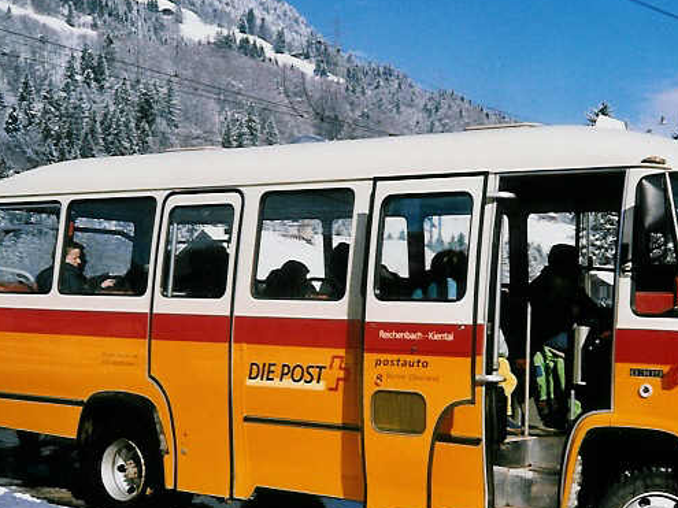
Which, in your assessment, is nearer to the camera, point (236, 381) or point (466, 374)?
point (466, 374)

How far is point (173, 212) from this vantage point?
937 cm

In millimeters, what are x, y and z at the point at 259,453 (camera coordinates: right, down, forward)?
(-617, 1557, 8536)

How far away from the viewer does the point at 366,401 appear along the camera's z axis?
786 cm

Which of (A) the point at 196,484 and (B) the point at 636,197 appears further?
(A) the point at 196,484

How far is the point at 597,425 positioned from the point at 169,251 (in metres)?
4.06

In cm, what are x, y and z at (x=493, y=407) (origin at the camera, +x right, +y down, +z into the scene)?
(107, 106, 746)

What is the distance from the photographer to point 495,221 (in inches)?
296

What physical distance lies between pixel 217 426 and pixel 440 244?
247 centimetres

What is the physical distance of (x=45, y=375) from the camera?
1010 cm

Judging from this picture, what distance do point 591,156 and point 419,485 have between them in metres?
2.56

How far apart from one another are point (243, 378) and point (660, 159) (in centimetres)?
364

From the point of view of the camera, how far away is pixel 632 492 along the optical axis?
693cm

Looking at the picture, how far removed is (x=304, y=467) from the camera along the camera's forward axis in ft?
27.2

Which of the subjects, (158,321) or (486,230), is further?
(158,321)

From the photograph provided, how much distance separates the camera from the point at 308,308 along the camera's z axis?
27.4 ft

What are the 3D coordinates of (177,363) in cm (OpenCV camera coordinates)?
(-132, 90, 907)

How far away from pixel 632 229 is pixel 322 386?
8.63 feet

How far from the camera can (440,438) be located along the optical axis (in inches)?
295

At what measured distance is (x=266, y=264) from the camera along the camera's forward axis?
28.7 ft

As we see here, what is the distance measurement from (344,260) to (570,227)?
1975mm
